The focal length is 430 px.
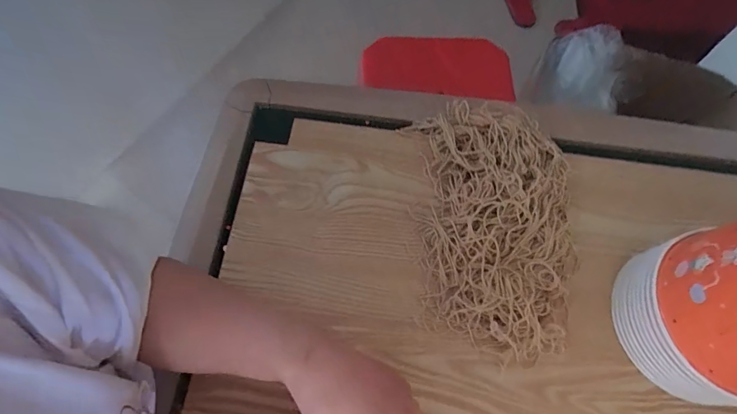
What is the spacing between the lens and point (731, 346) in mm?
346

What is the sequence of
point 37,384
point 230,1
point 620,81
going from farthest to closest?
point 620,81 > point 230,1 > point 37,384

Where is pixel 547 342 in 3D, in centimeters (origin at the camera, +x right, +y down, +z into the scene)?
(18.2, 13.8, 43.8)

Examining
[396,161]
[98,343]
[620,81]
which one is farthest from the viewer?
[620,81]

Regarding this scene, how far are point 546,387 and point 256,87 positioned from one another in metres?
0.507

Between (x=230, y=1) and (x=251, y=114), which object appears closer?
(x=251, y=114)

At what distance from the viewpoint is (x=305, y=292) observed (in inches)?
18.74

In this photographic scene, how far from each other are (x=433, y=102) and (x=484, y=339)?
0.319 m

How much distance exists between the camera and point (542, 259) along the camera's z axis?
0.463 meters

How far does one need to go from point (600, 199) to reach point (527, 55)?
5.061ft

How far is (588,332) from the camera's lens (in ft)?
1.539

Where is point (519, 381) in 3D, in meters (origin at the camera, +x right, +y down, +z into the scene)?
(0.155, 0.178, 0.442)

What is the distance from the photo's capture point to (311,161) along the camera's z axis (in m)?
0.538

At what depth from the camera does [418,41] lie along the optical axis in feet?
2.875

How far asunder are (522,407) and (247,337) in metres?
0.295

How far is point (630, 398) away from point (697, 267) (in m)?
0.164

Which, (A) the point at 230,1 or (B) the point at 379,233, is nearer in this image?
(B) the point at 379,233

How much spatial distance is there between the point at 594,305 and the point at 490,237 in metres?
0.144

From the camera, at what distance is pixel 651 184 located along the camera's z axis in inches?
21.14

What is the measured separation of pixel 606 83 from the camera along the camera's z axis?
872 mm

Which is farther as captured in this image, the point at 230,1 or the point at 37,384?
the point at 230,1

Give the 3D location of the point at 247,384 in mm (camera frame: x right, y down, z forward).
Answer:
(-119, 173, 423)

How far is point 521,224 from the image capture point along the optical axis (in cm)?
47.4
